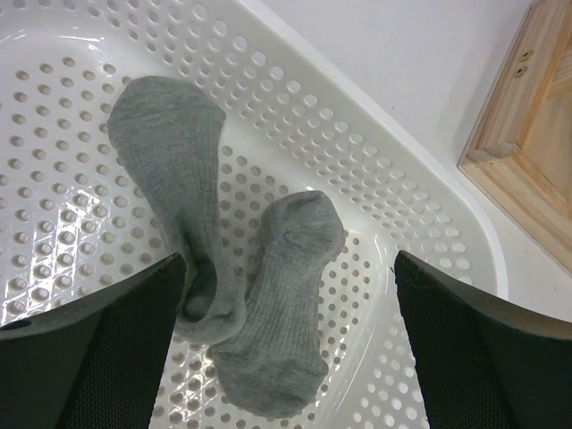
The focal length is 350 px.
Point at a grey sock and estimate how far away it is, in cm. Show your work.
Position in the image: (271, 365)
Opposite edges: (251, 411), (329, 201)
Apparent size = √((329 - 251)² + (411 - 201)²) = 224 px
Physical size ≈ 14.4 cm
Distance from the camera = focal length · physical size / apparent size = 350 · 14.4 / 224 = 22.5 cm
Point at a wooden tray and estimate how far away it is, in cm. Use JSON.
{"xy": [517, 156], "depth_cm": 28.5}
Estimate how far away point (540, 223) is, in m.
0.34
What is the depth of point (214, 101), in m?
0.22
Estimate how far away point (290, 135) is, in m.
0.22
